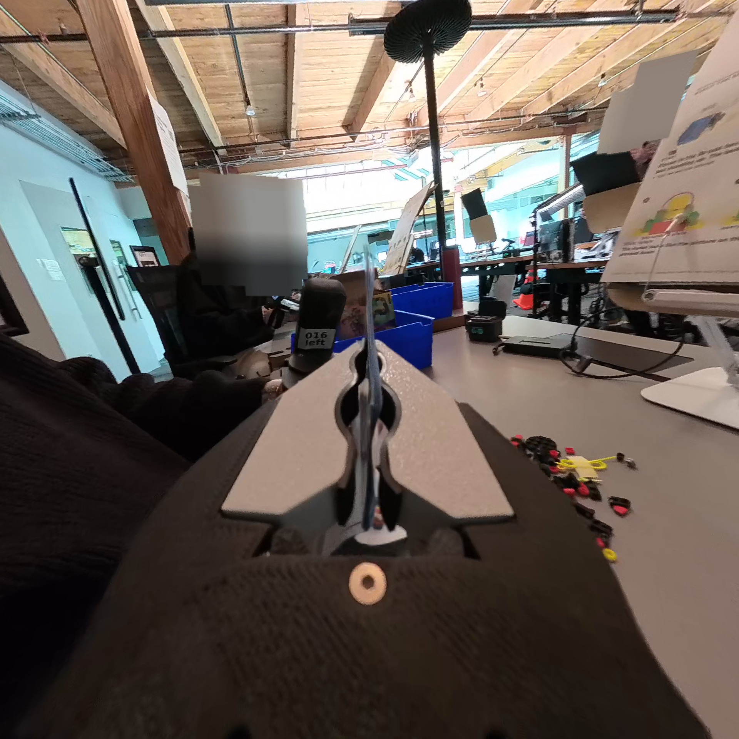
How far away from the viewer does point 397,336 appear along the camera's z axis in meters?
0.617

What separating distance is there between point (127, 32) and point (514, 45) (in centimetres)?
506.9

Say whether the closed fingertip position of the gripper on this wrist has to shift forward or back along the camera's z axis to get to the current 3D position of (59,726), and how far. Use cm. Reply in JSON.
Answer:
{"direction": "back", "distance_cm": 11.3}

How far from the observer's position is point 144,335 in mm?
4724

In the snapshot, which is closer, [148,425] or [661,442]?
[661,442]

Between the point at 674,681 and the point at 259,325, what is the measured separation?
4.463 ft

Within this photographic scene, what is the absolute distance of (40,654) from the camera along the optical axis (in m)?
0.145

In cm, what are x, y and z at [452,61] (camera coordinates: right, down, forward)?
(119.3, -441.1, 443.9)

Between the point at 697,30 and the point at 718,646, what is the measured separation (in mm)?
7560

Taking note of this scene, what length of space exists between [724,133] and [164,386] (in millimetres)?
734

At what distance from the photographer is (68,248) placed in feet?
12.042

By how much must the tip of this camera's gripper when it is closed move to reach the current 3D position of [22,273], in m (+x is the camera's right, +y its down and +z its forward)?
(-3.361, -0.911, 2.847)

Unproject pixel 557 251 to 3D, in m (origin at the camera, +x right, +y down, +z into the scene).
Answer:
(1.247, -0.780, 2.057)

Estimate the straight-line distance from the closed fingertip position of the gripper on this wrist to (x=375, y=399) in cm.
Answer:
5.2

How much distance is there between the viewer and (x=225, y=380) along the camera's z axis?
1.496ft

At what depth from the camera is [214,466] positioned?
74 mm

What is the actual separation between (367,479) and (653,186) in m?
0.522

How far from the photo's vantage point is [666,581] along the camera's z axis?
8.12 inches

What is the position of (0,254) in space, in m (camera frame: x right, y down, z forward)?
(-3.439, -1.075, 2.890)

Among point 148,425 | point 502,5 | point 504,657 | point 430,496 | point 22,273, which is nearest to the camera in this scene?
point 504,657

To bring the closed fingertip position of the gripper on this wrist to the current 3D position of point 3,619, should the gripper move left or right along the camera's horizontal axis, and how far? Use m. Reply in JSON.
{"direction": "left", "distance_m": 0.165}

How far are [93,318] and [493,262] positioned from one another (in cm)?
459.7

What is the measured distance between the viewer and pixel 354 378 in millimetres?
105

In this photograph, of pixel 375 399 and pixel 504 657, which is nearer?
pixel 504 657

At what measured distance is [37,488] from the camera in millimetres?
189

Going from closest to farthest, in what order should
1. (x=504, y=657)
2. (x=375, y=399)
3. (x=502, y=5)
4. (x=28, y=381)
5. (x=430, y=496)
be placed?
1. (x=504, y=657)
2. (x=430, y=496)
3. (x=375, y=399)
4. (x=28, y=381)
5. (x=502, y=5)
